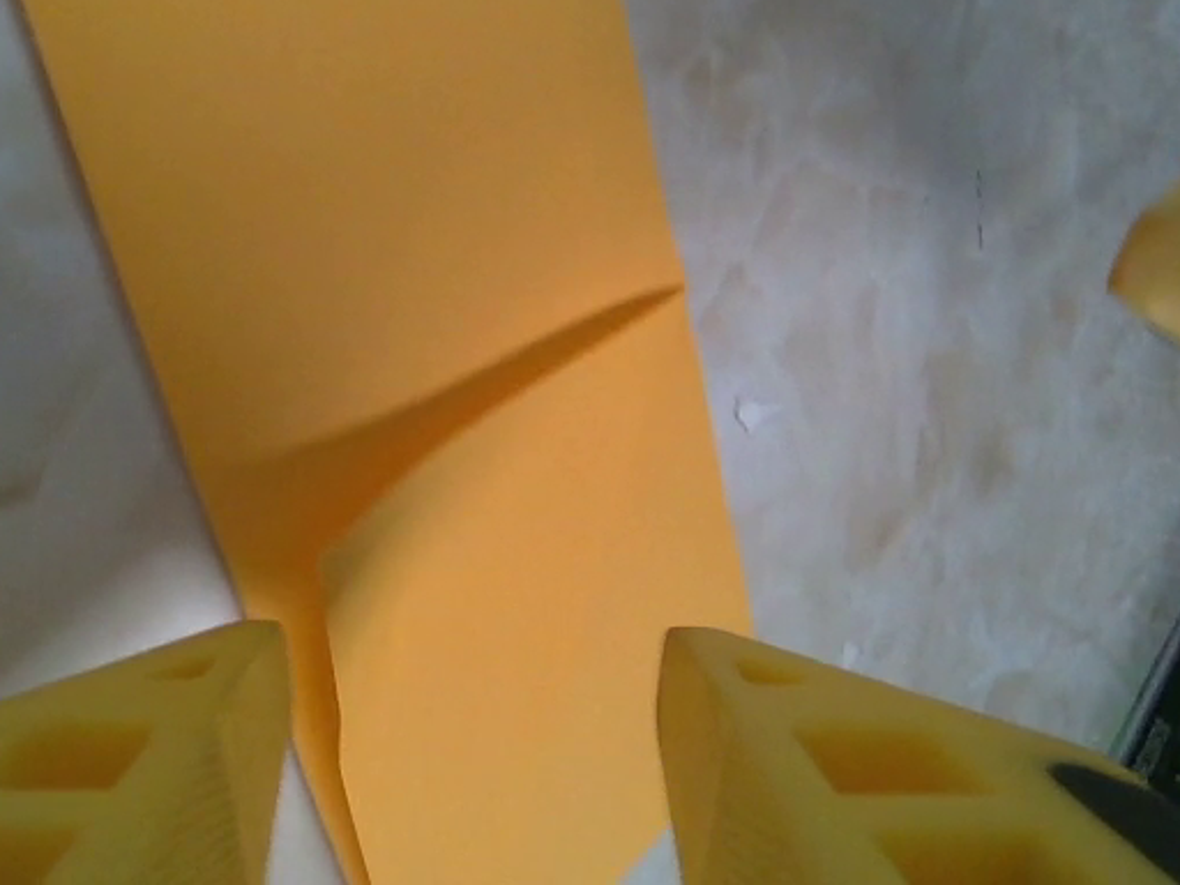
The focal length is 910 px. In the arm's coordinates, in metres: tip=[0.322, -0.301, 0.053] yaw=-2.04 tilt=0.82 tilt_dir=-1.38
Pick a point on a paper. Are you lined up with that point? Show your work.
Paper: pixel (326, 14)
Spot straight below the gripper: (299, 597)
Gap right in the image ≈ 0.001 m
Gap up in the image ≈ 0.077 m
Image right, in the arm's axes = (cos(yaw), sin(yaw)) = (cos(-2.04), sin(-2.04)) = (-0.452, -0.892)
Image up, in the arm's axes = (-sin(yaw), cos(yaw)) = (0.892, -0.452)
Move = gap right × image right + gap up × image up = 0.001 × (-0.452, -0.892) + 0.077 × (0.892, -0.452) = (0.068, -0.036) m
Goal = tip + move = (0.322, -0.301) + (0.068, -0.036) = (0.390, -0.337) m
Distance to move = √(0.068² + (-0.036)²) = 0.077 m
Lined up (within 0.02 m)? 0.077 ≥ 0.02, so no
